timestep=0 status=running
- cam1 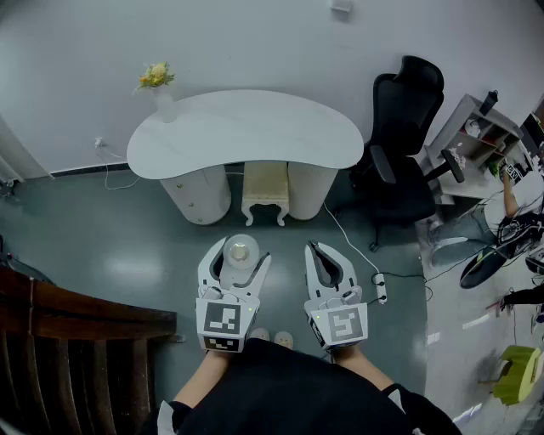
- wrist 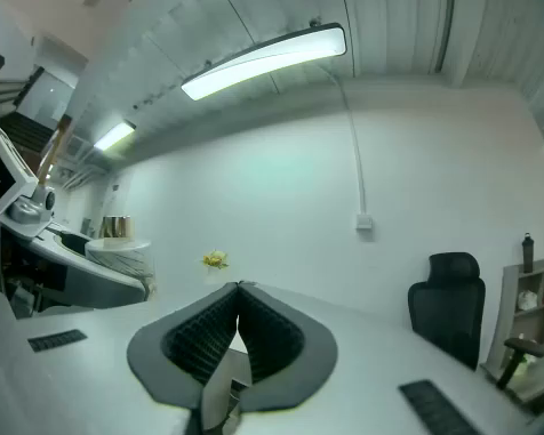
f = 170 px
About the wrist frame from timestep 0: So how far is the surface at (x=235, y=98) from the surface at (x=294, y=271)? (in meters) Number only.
1.667
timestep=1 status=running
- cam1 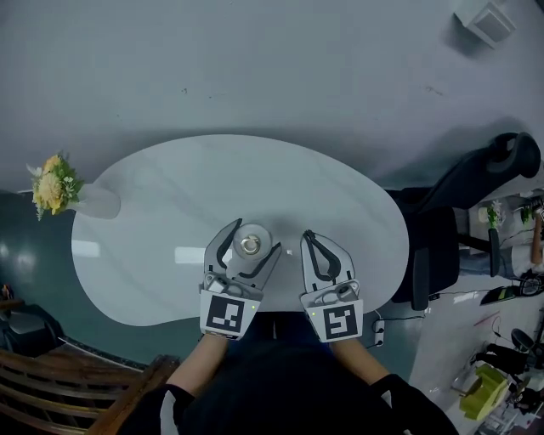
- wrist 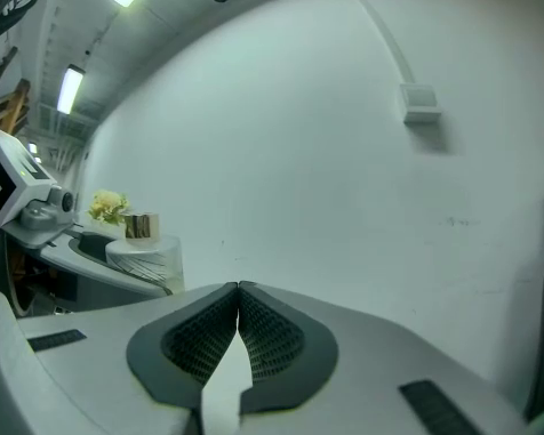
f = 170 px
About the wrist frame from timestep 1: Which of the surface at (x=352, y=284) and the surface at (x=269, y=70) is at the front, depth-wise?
surface at (x=352, y=284)
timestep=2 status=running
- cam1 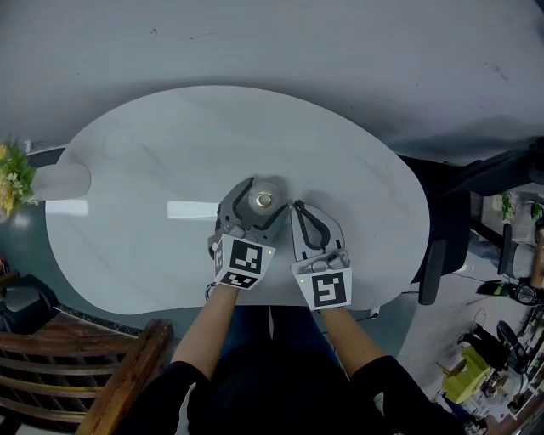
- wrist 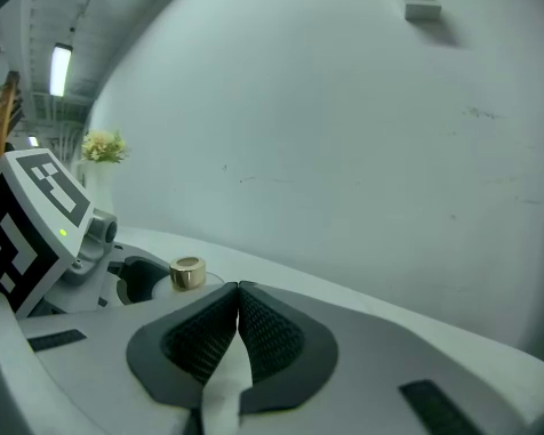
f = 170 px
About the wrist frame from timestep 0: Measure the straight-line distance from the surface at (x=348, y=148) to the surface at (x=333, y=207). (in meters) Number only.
0.434
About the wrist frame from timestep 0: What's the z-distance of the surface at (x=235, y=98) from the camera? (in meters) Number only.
1.462
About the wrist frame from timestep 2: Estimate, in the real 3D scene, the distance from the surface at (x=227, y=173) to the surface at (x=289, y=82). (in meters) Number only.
0.262
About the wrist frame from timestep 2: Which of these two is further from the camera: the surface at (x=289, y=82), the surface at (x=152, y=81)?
surface at (x=152, y=81)
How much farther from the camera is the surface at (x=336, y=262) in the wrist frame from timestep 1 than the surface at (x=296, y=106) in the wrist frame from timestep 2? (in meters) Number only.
0.072
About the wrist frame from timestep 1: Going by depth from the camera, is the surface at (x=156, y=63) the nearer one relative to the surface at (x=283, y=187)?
no
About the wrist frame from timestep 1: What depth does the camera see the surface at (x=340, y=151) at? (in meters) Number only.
0.365
